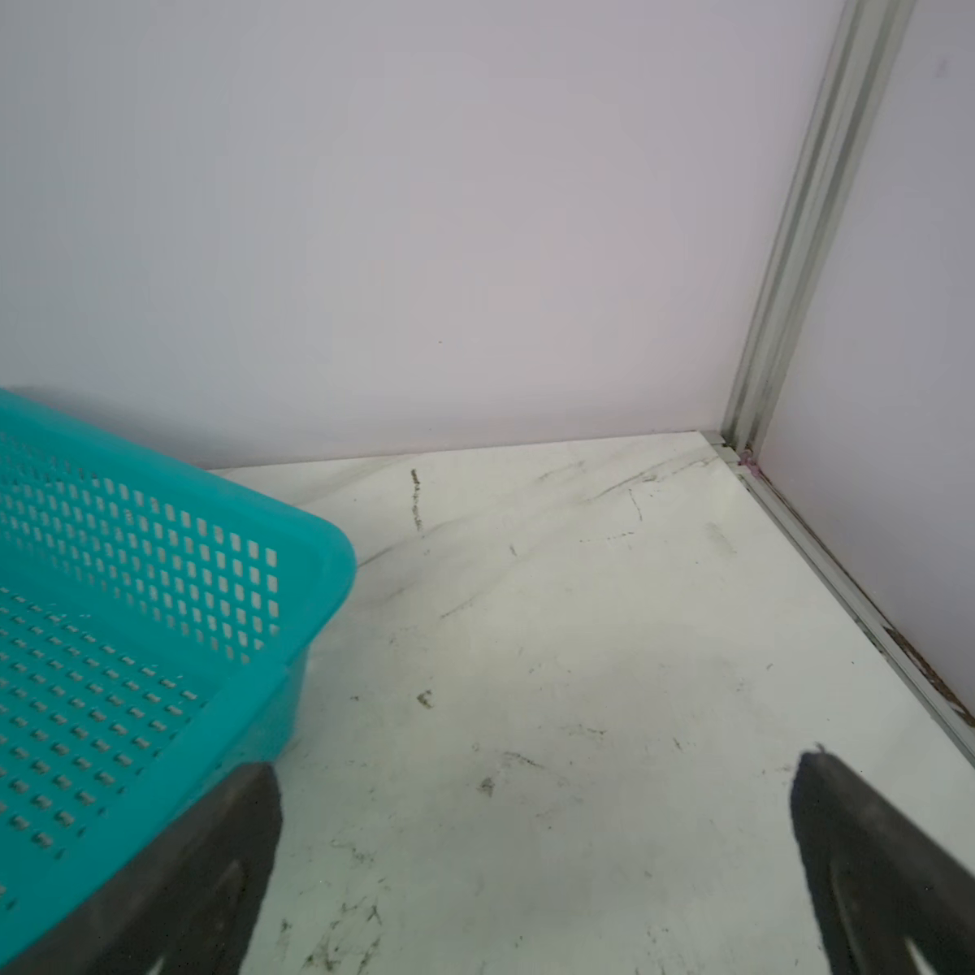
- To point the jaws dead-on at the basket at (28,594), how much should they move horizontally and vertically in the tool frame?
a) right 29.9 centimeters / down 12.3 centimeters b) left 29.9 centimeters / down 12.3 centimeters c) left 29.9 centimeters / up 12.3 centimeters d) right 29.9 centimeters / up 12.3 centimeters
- b)
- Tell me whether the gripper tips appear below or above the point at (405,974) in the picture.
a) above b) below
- a)
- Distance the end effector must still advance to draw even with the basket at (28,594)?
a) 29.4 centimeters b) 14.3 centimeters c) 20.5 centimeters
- c)
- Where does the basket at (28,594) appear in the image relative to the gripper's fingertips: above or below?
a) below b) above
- b)
